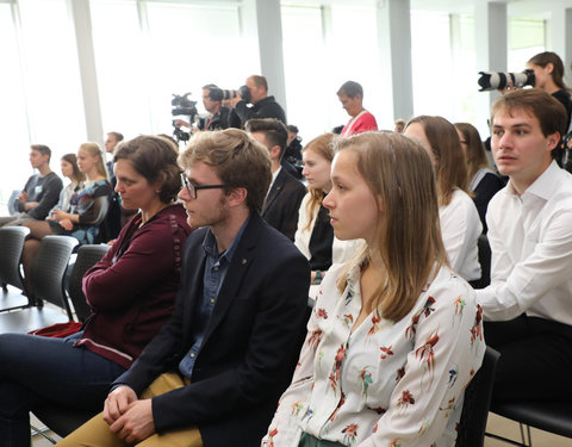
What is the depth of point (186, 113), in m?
4.570
